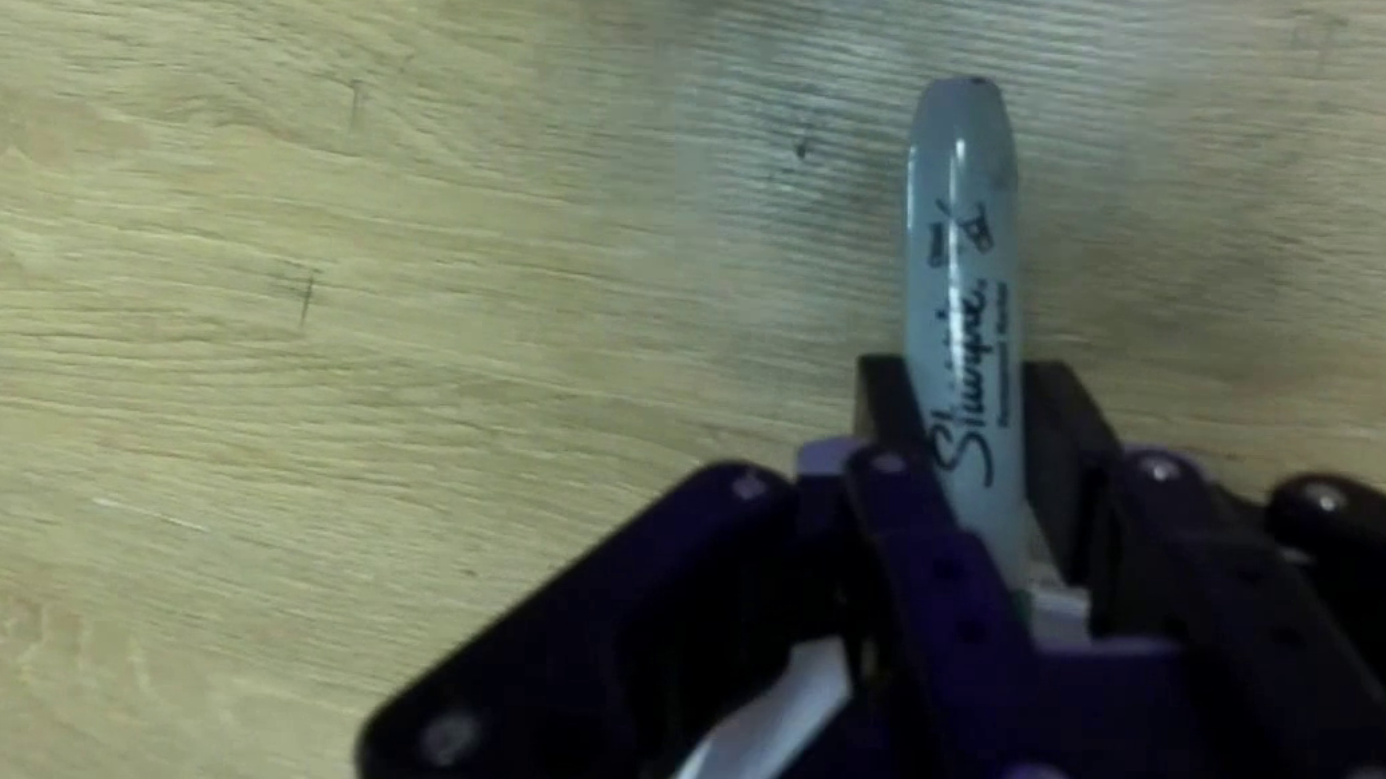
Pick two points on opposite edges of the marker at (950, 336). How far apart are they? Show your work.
Physical size ≈ 1.9 cm
Edges: (904, 339), (1017, 333)
Size in pixels = √((1017 − 904)² + (339 − 333)²) = 113 px
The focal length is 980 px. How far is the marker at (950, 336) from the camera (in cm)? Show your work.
Distance from the camera = focal length × physical size ÷ size in pixels = 980 × 1.9 ÷ 113 = 16.5 cm
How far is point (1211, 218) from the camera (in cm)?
26.6
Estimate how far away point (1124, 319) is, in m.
0.269
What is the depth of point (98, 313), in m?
0.319
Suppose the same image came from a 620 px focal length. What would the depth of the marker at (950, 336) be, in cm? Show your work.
Distance from the camera = focal length × physical size ÷ size in pixels = 620 × 1.9 ÷ 113 = 10.4 cm
